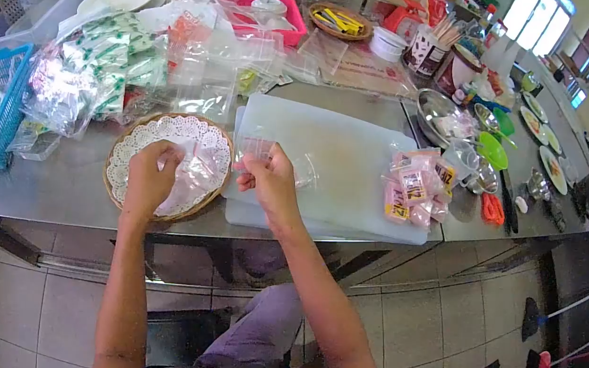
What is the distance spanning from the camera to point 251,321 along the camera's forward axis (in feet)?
1.879

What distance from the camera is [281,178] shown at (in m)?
0.349

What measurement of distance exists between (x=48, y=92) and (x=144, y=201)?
1.153 feet

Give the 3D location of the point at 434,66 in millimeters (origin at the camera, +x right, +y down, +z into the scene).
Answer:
(443, -352, 768)

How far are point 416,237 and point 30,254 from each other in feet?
4.453

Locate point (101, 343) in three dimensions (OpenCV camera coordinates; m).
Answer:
(-0.223, 0.197, 0.256)

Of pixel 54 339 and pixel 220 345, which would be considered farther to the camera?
pixel 54 339

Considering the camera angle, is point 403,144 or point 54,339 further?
point 54,339

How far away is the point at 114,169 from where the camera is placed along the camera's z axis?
1.290 feet

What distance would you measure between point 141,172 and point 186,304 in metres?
0.891

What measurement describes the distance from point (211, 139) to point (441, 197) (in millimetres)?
426

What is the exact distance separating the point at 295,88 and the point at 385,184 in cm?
28.2

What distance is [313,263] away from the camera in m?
0.348

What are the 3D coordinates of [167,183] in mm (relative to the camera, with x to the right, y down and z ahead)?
(-163, -1, 352)

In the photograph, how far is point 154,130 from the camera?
1.490ft

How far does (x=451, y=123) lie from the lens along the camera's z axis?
0.653m

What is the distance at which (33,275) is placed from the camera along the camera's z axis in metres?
0.903

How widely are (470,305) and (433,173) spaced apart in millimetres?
1415

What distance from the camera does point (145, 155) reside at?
13.05 inches

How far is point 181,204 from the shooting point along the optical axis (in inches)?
15.35
